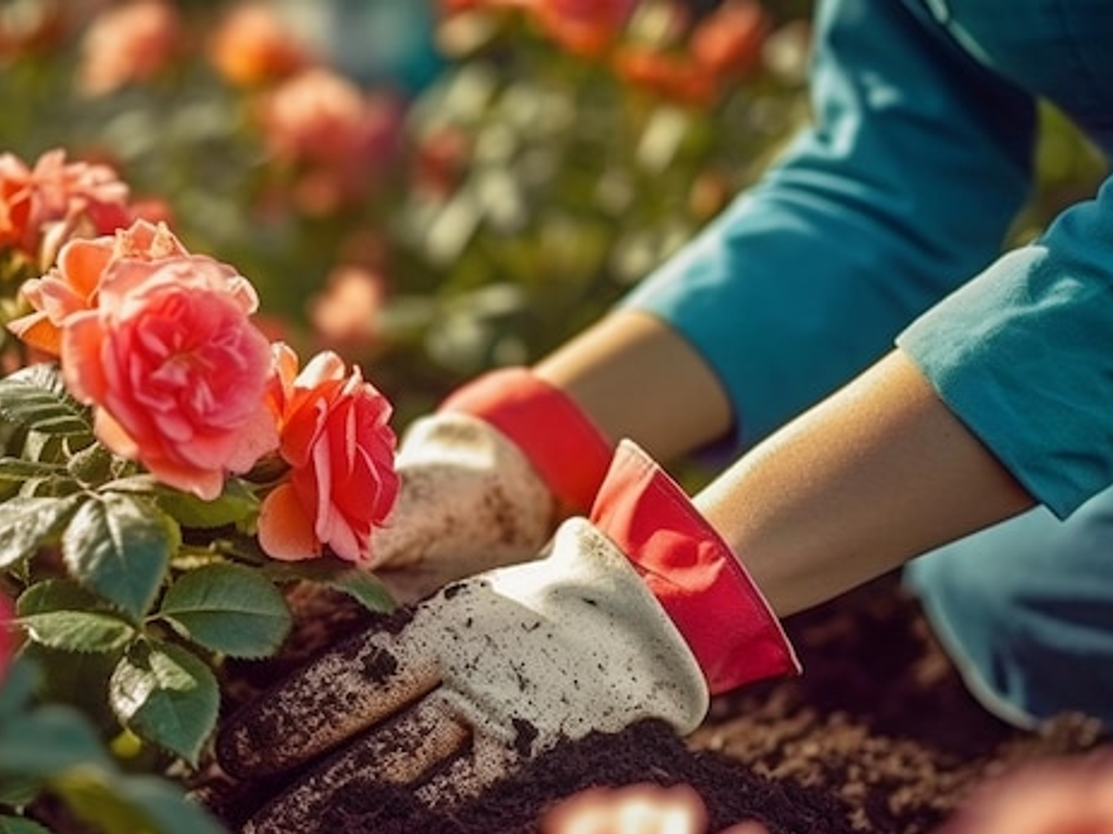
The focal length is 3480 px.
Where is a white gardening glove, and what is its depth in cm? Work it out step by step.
Pixel: (472, 681)
Opposite edges: (227, 767), (669, 618)
Size in the image = √((669 − 227)² + (767 − 618)²) = 466 px
True size ≈ 17.4 cm
Distance from the camera = focal length × true size ÷ size in the image = 3480 × 17.4 ÷ 466 = 129.9 cm
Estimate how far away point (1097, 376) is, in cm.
132.8
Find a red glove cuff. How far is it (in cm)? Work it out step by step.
Pixel: (691, 573)
Opposite edges: (611, 462), (765, 676)
Size in the image = √((765 − 611)² + (676 − 462)²) = 264 px
True size ≈ 9.9 cm
Distance from the camera = focal length × true size ÷ size in the image = 3480 × 9.9 ÷ 264 = 130.5 cm
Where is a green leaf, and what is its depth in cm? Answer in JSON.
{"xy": [157, 832], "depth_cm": 106.5}
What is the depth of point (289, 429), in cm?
127.5
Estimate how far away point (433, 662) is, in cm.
129.6
